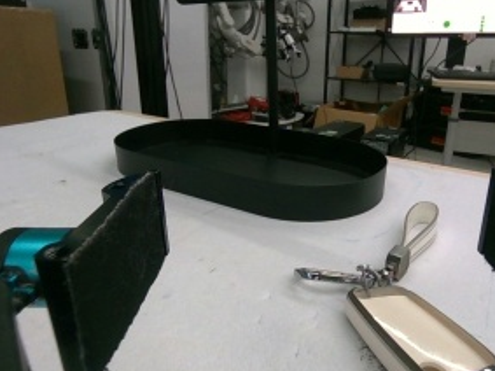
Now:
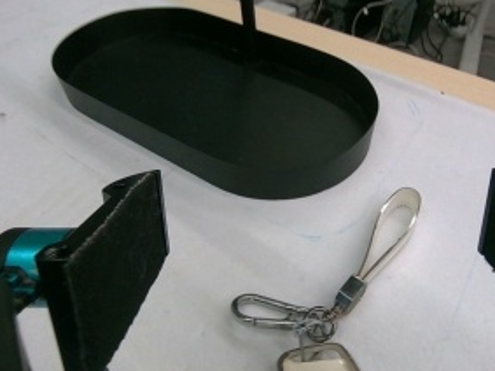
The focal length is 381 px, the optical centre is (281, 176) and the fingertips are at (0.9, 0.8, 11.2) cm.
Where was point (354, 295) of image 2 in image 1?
[402, 254]
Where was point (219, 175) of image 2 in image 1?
[262, 204]
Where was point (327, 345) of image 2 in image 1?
[389, 287]
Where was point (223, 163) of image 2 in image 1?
[262, 187]
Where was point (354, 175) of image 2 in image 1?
[375, 209]
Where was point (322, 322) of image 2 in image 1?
[378, 278]
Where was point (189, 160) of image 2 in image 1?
[233, 196]
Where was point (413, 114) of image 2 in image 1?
[413, 178]
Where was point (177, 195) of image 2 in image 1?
[226, 220]
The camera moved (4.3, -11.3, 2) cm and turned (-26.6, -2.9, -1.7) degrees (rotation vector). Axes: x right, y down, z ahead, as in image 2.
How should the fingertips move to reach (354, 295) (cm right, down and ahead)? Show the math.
In image 1: (402, 254)
Lens distortion: small
Corrected for the turn = (402, 254) rotated by (26.6, 2.9, 1.7) degrees = (426, 78)
Parallax in y = 78 - 295 = -217 px
Pixels from centre = 78 - 176 = -98 px
Depth = (focal length × move down - pixels from centre × move ahead) / parallax = (381 × (-11.3) - (-98) × 2) / (-217) = (-4305.3 - (-196)) / (-217) = -4109.3 / (-217) = 18.9 cm
Right of the camera = (x - centre x) × depth / focal length = (354 - 281) × 18.9 / 381 = 3.6 cm
Down from the camera = (y - centre y) × depth / focal length = (295 - 176) × 18.9 / 381 = 5.9 cm
Offset = (right, down, depth) - fingertips = (3.6, 5.9, 18.9) - (0.9, 0.8, 11.2) = (2.7, 5.1, 7.7) cm
Would the fingertips close on that exact spot? no
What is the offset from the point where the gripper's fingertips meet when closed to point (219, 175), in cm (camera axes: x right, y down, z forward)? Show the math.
In image 1: (262, 204)
Lens distortion: small
Corrected for the turn = (262, 204) rotated by (26.6, 2.9, 1.7) degrees = (283, 19)
Parallax in y = 19 - 175 = -156 px
Pixels from centre = 19 - 176 = -157 px
Depth = (focal length × move down - pixels from centre × move ahead) / parallax = (381 × (-11.3) - (-157) × 2) / (-156) = (-4305.3 - (-314)) / (-156) = -3991.3 / (-156) = 25.6 cm
Right of the camera = (x - centre x) × depth / focal length = (219 - 281) × 25.6 / 381 = -4.2 cm
Down from the camera = (y - centre y) × depth / focal length = (175 - 176) × 25.6 / 381 = -0.1 cm
Offset = (right, down, depth) - fingertips = (-4.2, -0.1, 25.6) - (0.9, 0.8, 11.2) = (-5.1, -0.9, 14.4) cm
Would the fingertips close on that exact spot? no
